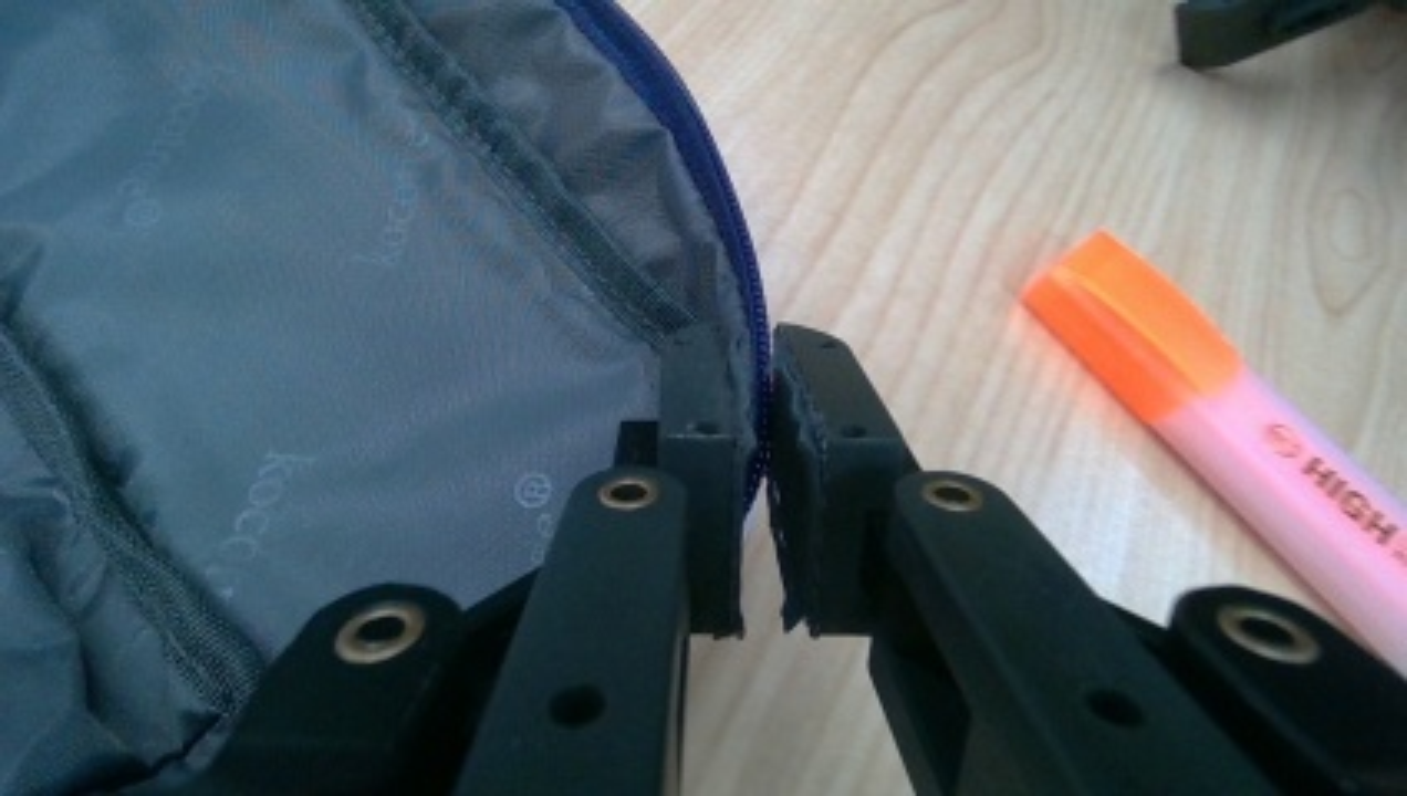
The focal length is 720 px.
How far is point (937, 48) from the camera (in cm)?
19.7
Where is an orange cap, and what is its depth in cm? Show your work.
Location: (1136, 323)
Endpoints: (1067, 260), (1201, 394)
Size in the image = √((1201 - 1067)² + (394 - 260)²) = 190 px
Physical size ≈ 3.9 cm
Depth = focal length · physical size / size in the image = 720 · 3.9 / 190 = 14.8 cm
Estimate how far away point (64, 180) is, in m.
0.129
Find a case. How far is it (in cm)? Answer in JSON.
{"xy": [333, 250], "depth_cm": 13.1}
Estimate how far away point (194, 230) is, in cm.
12.8
